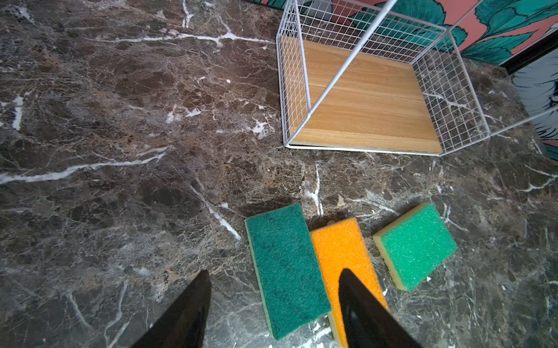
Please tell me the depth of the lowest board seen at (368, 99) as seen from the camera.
About 343 mm.
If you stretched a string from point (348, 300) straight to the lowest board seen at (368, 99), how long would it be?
About 336 mm.
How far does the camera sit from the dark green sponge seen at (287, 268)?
About 216 mm.
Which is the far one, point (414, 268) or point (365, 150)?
Point (365, 150).
